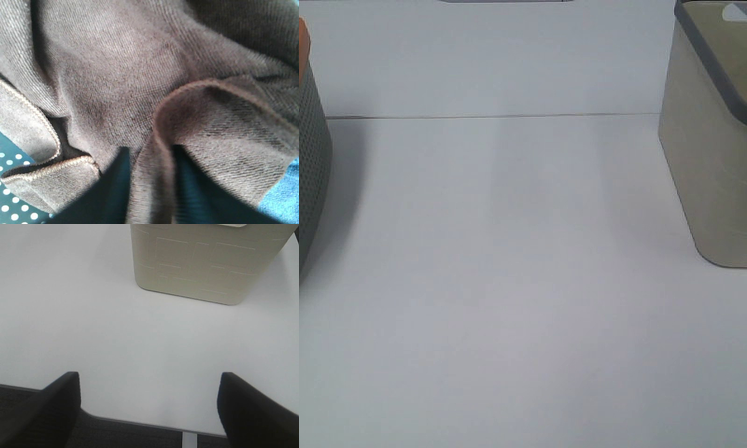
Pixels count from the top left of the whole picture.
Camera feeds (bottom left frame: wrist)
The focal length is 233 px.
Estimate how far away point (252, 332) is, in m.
0.444
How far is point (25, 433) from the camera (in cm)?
6.8
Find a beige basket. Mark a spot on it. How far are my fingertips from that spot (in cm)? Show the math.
Where the fingertips would meet: pixel (150, 388), depth: about 12.0 cm
Beige basket: pixel (205, 266), depth: about 39.4 cm
Ahead = object depth - fingertip depth = 39.4 - 12.0 = 27.4 cm
Right of the fingertips: about 9.4 cm
Down from the fingertips: about -13.5 cm
Total distance = sqrt(ahead^2 + right^2 + down^2) = sqrt(27.4^2 + 9.4^2 + (-13.5)^2) = 32.0 cm
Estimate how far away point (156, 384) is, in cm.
36.9
